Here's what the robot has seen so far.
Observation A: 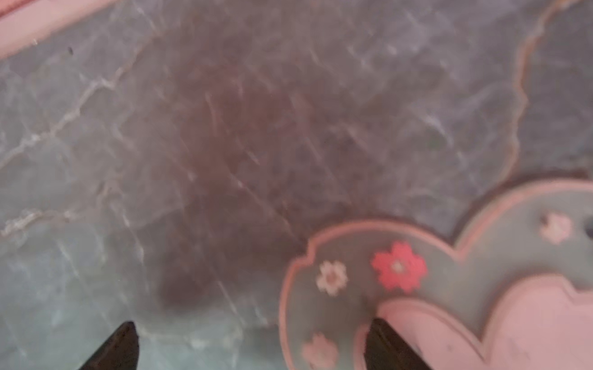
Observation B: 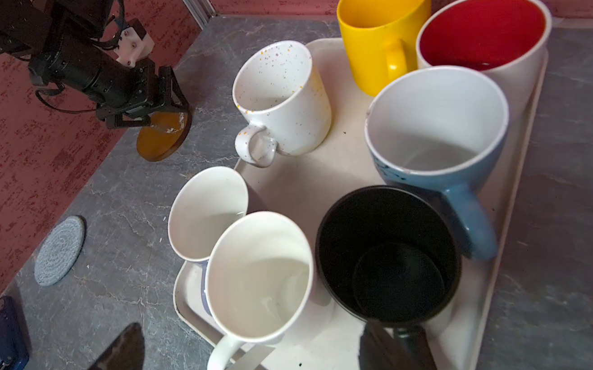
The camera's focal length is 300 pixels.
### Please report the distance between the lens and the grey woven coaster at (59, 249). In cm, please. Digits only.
44.5

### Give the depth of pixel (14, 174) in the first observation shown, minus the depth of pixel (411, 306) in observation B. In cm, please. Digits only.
-15.7

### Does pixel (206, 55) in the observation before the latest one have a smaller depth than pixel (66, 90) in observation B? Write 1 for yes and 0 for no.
1

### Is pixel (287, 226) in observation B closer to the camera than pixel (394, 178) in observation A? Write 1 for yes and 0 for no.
0

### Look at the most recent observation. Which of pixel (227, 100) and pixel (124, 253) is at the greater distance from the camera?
pixel (227, 100)

